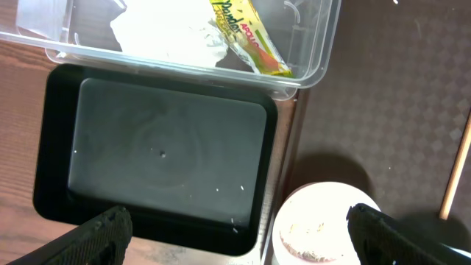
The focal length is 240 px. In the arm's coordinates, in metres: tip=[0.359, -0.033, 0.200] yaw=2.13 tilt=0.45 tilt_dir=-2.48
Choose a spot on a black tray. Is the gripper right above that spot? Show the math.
Black tray: at (131, 163)
Spot straight below the gripper: (244, 158)
Gap right in the image ≈ -0.149 m
Gap up in the image ≈ -0.010 m
Image right, in the arm's axes = (cos(yaw), sin(yaw)) = (cos(2.13), sin(2.13)) = (-0.531, 0.848)
Image up, in the arm's axes = (-sin(yaw), cos(yaw)) = (-0.848, -0.531)
Move = gap right × image right + gap up × image up = -0.149 × (-0.531, 0.848) + (-0.010) × (-0.848, -0.531) = (0.088, -0.121) m
New position = tip + move = (0.359, -0.033) + (0.088, -0.121) = (0.447, -0.154) m
Length of the move = √(0.088² + (-0.121)²) = 0.150 m
Lined up (within 0.02 m)? 0.150 ≥ 0.02, so no
